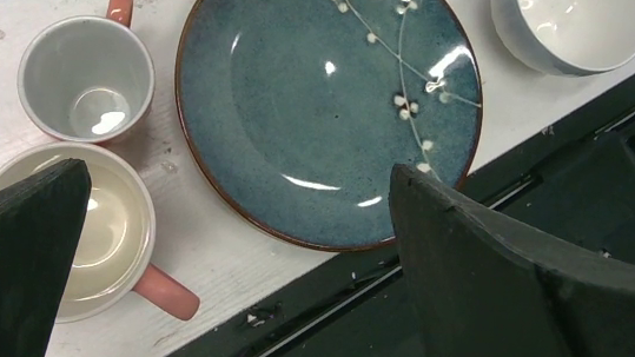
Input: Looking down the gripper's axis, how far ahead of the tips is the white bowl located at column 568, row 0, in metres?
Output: 0.256 m
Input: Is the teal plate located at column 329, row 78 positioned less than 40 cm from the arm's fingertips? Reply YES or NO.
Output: YES
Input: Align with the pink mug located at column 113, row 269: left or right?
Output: left
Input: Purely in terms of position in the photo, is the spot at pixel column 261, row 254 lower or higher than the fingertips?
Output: lower
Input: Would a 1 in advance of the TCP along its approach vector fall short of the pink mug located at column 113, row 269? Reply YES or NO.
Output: NO
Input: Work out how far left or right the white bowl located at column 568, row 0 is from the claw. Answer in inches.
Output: 10.2 in to the right
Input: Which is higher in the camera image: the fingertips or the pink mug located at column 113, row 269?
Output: the fingertips
